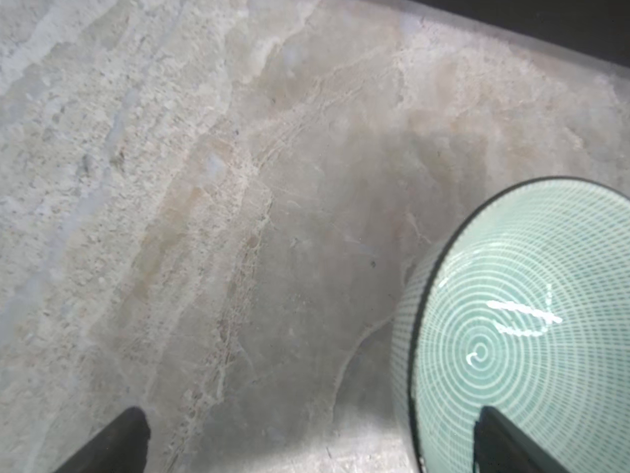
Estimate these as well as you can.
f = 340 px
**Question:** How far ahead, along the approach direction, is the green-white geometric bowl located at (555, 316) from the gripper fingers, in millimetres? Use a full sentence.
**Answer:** Along where the gripper points, the separation between its tips and the green-white geometric bowl located at (555, 316) is 48 mm.

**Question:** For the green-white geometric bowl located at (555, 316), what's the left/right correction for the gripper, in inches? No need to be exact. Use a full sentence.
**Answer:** To line the gripper up with the green-white geometric bowl located at (555, 316), it needs to move 4 in to the right.

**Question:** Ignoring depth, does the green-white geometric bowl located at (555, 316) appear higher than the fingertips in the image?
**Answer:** Yes.

